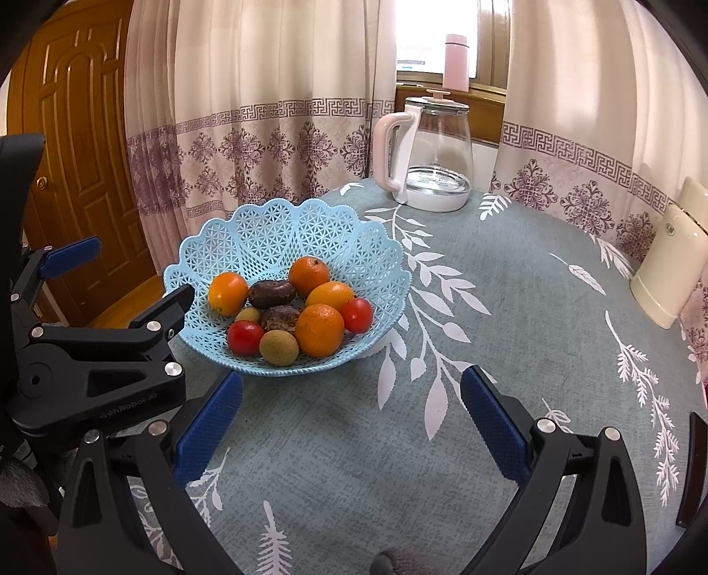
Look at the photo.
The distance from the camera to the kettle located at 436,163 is 16 inches.
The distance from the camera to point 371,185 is 20 inches.
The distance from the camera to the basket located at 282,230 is 12 inches.
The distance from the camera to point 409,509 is 5 inches.
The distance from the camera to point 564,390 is 7 inches.
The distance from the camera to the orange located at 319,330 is 7 inches.
